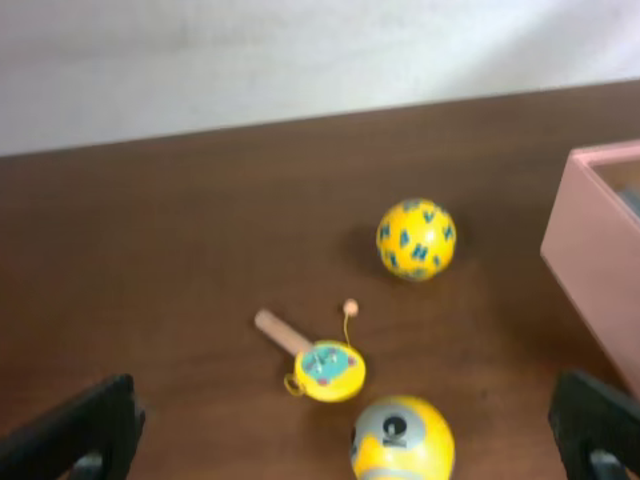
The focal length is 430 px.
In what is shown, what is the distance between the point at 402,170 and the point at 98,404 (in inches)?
17.63

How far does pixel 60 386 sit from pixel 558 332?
1.244 feet

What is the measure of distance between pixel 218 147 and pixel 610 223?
0.47 meters

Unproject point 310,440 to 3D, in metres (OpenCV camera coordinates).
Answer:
(-0.006, 0.131, 0.282)

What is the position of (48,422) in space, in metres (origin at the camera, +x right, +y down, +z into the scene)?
(-0.044, 0.030, 0.073)

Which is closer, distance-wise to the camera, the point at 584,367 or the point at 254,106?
the point at 584,367

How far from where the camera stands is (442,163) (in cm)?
49.7

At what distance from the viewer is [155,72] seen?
1.861ft

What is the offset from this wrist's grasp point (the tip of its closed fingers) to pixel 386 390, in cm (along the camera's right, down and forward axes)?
(4.1, 7.1, 20.5)

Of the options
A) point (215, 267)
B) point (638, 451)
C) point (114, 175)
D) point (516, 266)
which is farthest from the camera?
point (114, 175)

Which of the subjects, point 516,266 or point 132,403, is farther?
point 516,266

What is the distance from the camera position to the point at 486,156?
1.626 feet

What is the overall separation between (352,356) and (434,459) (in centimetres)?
10.5

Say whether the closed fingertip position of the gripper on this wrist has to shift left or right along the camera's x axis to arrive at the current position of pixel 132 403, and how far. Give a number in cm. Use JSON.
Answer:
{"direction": "left", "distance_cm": 4.7}

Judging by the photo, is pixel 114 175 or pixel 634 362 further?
pixel 114 175

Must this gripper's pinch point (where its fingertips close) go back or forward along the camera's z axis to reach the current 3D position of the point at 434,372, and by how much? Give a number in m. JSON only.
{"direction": "forward", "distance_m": 0.210}

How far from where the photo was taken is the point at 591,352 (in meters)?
0.30

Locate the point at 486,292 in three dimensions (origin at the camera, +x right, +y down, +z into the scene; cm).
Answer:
(13.8, 4.4, 35.1)

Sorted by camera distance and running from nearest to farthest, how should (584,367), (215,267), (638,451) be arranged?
(638,451) < (584,367) < (215,267)

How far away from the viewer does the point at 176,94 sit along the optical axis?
1.924 feet

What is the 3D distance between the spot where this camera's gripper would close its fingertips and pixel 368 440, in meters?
0.15

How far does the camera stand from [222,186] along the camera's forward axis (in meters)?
0.51

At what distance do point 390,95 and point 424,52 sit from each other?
7.1 centimetres

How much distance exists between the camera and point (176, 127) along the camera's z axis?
0.62 metres

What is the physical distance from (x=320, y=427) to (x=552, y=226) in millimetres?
242

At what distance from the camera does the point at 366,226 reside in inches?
16.98

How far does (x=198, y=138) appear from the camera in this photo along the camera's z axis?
1.997ft
